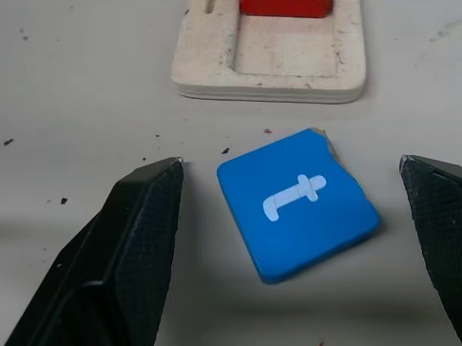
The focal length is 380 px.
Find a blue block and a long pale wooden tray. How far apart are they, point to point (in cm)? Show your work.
Blue block: pixel (298, 207), depth ~ 9.1 cm
Long pale wooden tray: pixel (234, 55), depth ~ 12.5 cm
Difference across the image ~ 4.7 cm
Depth difference = 12.5 - 9.1 = 3.4 cm
Straight-line distance = sqrt(difference across the image**2 + depth difference**2) = sqrt(4.7**2 + 3.4**2) = 5.8 cm
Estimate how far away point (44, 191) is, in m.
0.100
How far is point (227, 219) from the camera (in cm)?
9.5
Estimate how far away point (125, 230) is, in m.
0.066
